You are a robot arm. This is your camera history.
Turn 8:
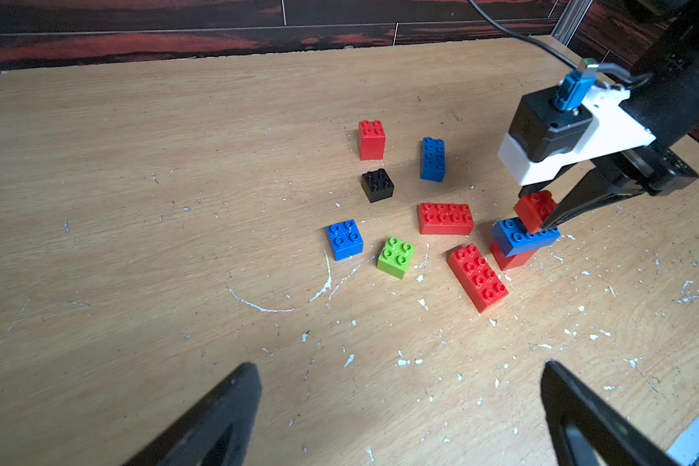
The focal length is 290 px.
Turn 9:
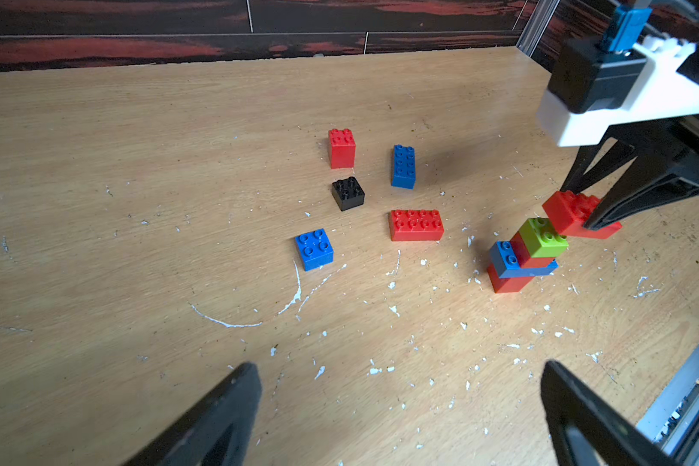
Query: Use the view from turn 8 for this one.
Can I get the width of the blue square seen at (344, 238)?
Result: 0.033 m
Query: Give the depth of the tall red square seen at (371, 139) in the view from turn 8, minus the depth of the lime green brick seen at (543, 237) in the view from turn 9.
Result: 0.109 m
